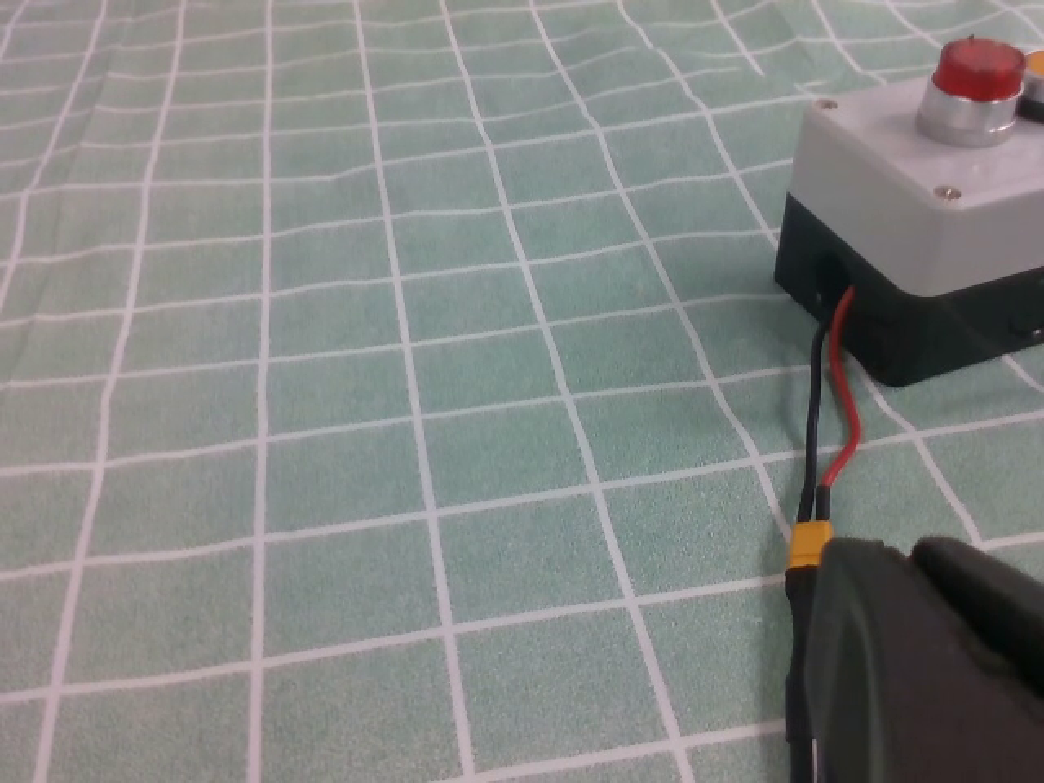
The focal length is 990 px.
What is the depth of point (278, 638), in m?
0.255
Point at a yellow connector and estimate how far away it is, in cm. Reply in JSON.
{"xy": [809, 537], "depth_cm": 26.4}
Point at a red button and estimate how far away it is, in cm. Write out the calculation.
Position in the image: (981, 69)
Opposite edges: (941, 60), (1021, 80)
Size in pixels = √((1021 - 941)² + (80 - 60)²) = 82 px
Real size ≈ 2.3 cm
Depth = focal length × real size / size in pixels = 990 × 2.3 / 82 = 27.8 cm
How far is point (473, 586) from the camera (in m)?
0.264
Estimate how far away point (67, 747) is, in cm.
23.5
